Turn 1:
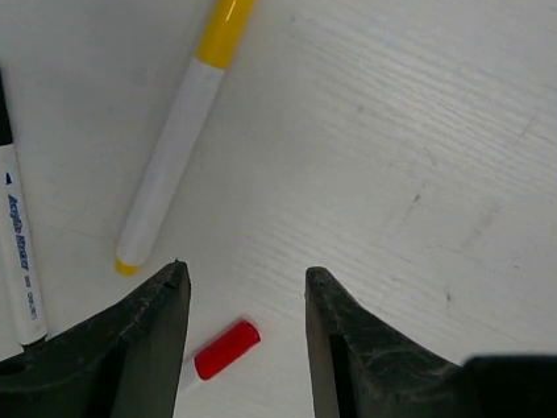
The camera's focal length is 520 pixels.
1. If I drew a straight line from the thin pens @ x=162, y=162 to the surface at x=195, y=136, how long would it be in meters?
approx 0.017 meters
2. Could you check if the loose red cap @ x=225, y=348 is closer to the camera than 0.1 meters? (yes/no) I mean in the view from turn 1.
No
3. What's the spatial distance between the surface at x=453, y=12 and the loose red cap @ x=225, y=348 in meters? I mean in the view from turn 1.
About 0.164 meters apart.
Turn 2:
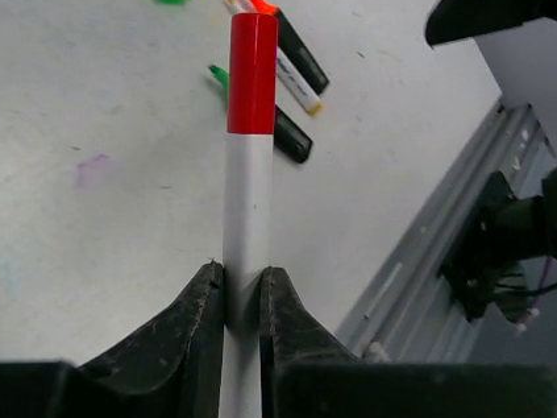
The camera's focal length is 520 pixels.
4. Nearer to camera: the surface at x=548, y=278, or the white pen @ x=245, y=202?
The white pen @ x=245, y=202, I think.
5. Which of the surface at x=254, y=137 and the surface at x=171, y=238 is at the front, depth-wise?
The nearer one is the surface at x=254, y=137.
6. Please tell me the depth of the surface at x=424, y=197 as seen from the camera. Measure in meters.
I'd estimate 0.510 meters.
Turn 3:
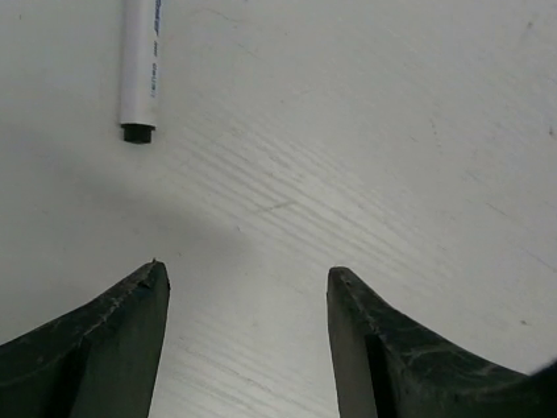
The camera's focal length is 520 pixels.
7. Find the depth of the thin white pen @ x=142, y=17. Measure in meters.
About 0.189 meters.
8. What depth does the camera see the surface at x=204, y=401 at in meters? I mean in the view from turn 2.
It's roughly 0.094 meters from the lens.
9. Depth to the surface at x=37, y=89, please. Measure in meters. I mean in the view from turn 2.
Looks like 0.273 meters.
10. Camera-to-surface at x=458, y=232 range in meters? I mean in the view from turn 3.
Around 0.234 meters.
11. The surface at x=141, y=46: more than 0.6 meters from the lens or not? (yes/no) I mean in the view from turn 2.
No
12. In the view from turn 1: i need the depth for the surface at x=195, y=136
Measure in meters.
Close to 0.202 meters.
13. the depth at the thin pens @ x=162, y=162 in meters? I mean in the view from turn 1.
Close to 0.206 meters.
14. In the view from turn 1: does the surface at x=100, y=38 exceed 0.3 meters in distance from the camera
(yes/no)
No
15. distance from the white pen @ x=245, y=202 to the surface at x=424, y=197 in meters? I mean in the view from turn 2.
About 0.406 meters.
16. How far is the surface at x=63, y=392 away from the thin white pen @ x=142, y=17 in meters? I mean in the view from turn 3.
That's roughly 0.152 meters.
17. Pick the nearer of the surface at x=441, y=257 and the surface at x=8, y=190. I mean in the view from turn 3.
The surface at x=8, y=190, it seems.
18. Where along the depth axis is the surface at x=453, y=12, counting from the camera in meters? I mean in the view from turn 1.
Somewhere near 0.191 meters.
